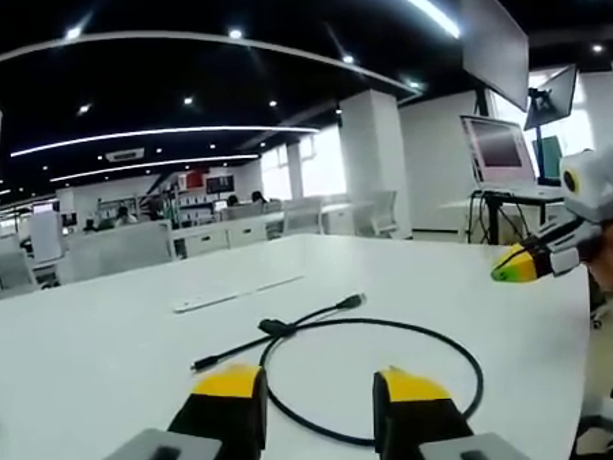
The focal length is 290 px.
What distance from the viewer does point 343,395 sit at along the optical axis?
0.807 ft

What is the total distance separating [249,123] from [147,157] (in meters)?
2.808

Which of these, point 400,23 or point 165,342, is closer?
point 165,342

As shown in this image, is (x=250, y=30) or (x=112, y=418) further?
(x=250, y=30)

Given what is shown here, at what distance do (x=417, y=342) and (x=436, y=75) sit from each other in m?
5.376

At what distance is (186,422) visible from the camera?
0.072 meters

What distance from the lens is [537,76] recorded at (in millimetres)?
3210

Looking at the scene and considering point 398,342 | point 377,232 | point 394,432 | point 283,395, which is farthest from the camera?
point 377,232

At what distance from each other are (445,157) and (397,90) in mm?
1650

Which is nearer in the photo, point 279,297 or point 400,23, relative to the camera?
point 279,297

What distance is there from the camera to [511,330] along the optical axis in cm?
28.2

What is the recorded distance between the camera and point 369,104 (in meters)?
4.624

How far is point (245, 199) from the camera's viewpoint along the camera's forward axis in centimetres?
764.5

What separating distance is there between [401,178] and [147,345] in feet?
16.766

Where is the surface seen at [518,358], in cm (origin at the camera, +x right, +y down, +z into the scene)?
(22.8, 13.9, 22.4)

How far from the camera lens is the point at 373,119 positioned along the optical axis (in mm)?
4615

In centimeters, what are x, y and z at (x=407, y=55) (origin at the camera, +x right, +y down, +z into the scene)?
(153.0, -270.6, 364.8)

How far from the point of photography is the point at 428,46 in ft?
11.099

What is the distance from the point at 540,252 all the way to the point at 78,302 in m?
1.005

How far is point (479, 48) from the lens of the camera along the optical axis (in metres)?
0.653

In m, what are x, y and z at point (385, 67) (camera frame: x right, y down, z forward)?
(1.273, -2.671, 4.051)

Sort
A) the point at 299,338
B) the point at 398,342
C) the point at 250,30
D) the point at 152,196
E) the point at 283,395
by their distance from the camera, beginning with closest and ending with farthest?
the point at 283,395, the point at 398,342, the point at 299,338, the point at 250,30, the point at 152,196

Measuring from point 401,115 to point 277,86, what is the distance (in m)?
2.982
